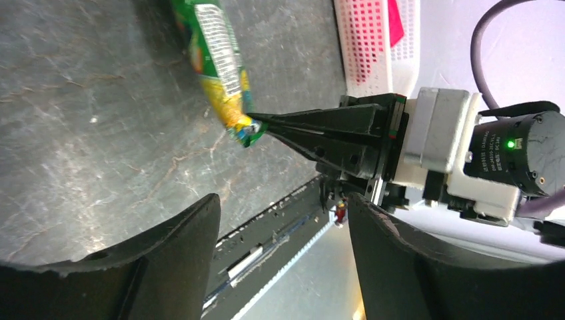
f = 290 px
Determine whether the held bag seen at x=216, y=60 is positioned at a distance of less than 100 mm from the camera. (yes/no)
no

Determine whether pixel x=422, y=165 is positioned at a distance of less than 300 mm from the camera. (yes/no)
yes

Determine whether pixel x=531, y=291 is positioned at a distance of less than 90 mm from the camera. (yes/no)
yes

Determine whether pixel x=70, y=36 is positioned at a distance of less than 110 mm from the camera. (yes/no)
no

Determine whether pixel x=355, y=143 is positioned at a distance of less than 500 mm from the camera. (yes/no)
yes

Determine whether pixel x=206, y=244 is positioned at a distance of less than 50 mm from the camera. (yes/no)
no

